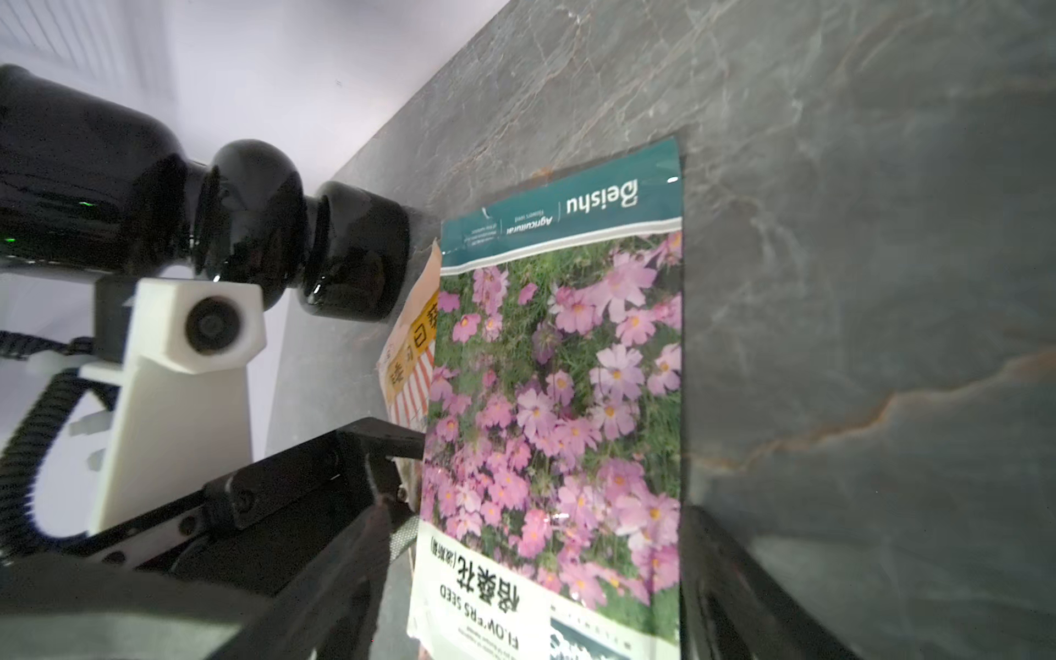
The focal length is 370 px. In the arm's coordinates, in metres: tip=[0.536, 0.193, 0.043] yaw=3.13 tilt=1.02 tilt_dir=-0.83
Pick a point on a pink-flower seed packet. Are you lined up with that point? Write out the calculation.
Pink-flower seed packet: pixel (571, 400)
Where the gripper would land if lowered straight down: (596, 515)
Error right in the picture ~ -0.008 m
Error up in the picture ~ 0.032 m
Picture right, in the arm's axes = (cos(yaw), sin(yaw)) = (cos(3.13), sin(3.13)) = (-1.000, 0.012)
Picture up, in the arm's axes = (-sin(yaw), cos(yaw)) = (-0.012, -1.000)
Move = error right * picture right + error up * picture up = -0.008 * (-1.000, 0.012) + 0.032 * (-0.012, -1.000) = (0.008, -0.032) m
Target = tip + move = (0.536, 0.193) + (0.008, -0.032) = (0.544, 0.161) m
Length of the move = sqrt(0.008**2 + (-0.032)**2) = 0.033 m
Lined up (within 0.02 m)? 0.033 >= 0.02, so no
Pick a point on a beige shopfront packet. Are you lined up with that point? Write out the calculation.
Beige shopfront packet: pixel (408, 366)
Where the gripper would land if lowered straight down: (596, 515)
Error right in the picture ~ -0.147 m
Error up in the picture ~ 0.052 m
Picture right, in the arm's axes = (cos(yaw), sin(yaw)) = (cos(3.13), sin(3.13)) = (-1.000, 0.012)
Picture up, in the arm's axes = (-sin(yaw), cos(yaw)) = (-0.012, -1.000)
Move = error right * picture right + error up * picture up = -0.147 * (-1.000, 0.012) + 0.052 * (-0.012, -1.000) = (0.146, -0.054) m
Target = tip + move = (0.536, 0.193) + (0.146, -0.054) = (0.682, 0.139) m
Length of the move = sqrt(0.146**2 + (-0.054)**2) = 0.156 m
Lined up (within 0.02 m)? 0.156 >= 0.02, so no
